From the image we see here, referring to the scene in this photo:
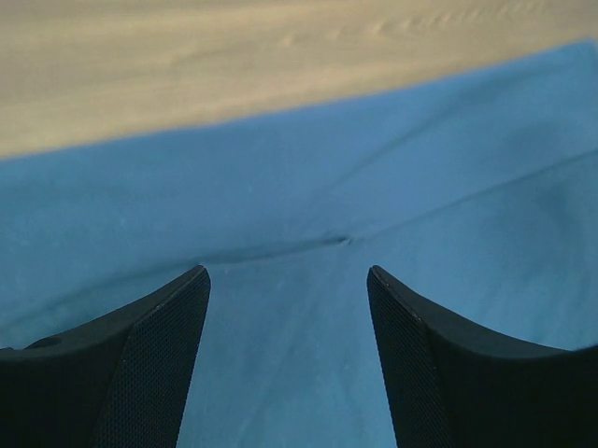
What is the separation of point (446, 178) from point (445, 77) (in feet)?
0.359

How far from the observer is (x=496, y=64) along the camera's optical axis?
398 millimetres

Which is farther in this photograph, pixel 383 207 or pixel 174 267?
pixel 383 207

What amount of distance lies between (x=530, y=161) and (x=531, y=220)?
0.066 metres

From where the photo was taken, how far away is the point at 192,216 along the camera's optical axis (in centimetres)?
25.6

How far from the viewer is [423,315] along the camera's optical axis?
92 mm

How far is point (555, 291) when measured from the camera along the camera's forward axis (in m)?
0.369

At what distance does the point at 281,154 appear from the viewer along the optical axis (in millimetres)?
288

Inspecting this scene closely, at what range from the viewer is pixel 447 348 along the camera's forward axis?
6.9 centimetres

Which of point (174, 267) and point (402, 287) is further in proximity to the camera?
point (174, 267)

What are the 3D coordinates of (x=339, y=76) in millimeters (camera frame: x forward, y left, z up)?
(321, -33, 135)

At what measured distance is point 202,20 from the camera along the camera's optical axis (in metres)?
0.284

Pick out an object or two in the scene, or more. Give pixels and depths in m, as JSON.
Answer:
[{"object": "cloth", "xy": [308, 280], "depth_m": 0.278}]

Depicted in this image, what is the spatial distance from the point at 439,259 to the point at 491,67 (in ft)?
0.751

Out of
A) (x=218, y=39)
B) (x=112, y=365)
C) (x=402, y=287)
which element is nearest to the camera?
(x=112, y=365)

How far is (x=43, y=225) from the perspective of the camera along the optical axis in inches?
8.82

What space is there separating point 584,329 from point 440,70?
0.305 meters

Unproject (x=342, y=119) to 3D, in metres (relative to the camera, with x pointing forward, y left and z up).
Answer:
(0.314, -0.035, 0.095)
